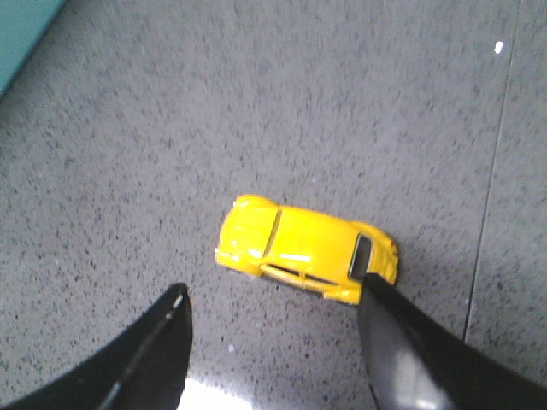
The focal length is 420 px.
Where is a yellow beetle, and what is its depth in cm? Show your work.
Pixel: (312, 251)
Edge pixels: (221, 229), (395, 273)
Apparent span = sqrt((395 - 221)^2 + (273 - 229)^2) = 179 px
Physical span: about 10.2 cm
Depth = focal length * physical span / apparent span = 420 * 10.2 / 179 = 23.9 cm
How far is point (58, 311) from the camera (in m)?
0.266
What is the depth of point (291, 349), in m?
0.240
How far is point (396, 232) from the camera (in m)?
0.257
